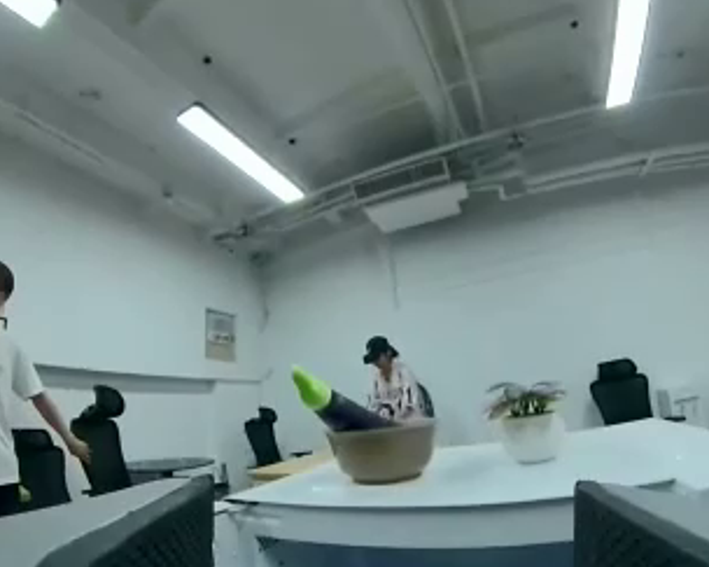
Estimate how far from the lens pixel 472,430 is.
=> About 3088 mm from the camera.
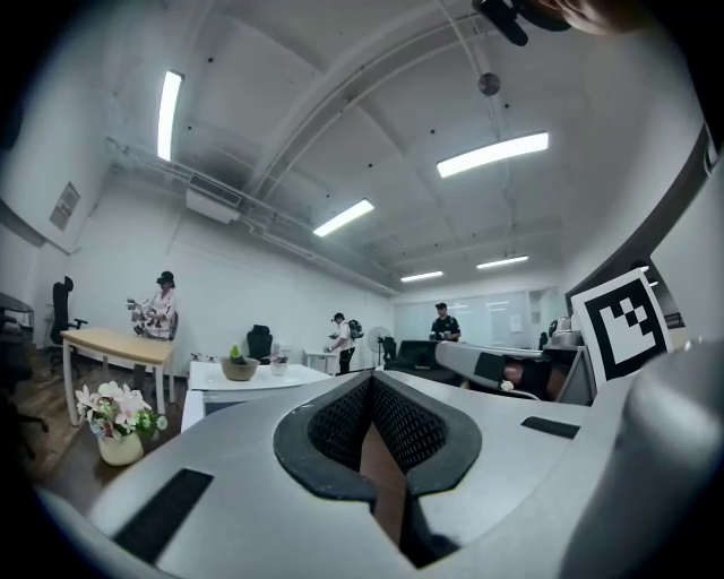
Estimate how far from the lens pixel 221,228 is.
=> About 2642 mm from the camera.
